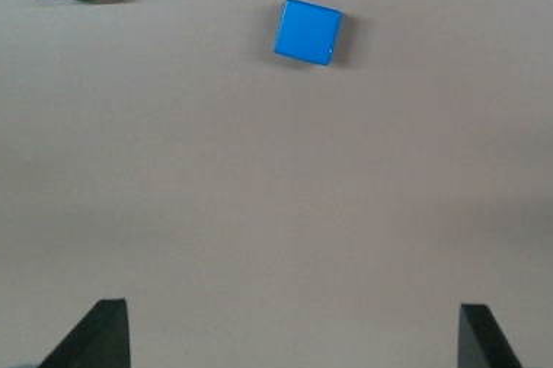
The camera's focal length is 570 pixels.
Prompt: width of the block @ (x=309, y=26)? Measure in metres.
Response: 0.049

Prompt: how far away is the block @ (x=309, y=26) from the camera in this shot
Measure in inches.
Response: 18.8

